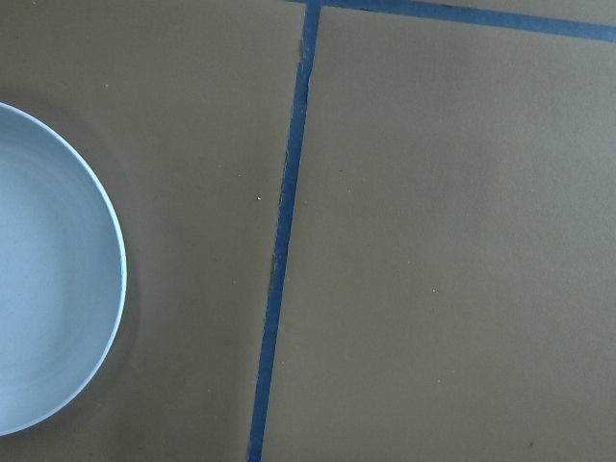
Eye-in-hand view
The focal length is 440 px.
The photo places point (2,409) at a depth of 29.6cm.
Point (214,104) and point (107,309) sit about 15.4cm from each other.
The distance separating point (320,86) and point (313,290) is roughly 13.9cm.
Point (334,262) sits 30.7cm from the camera.
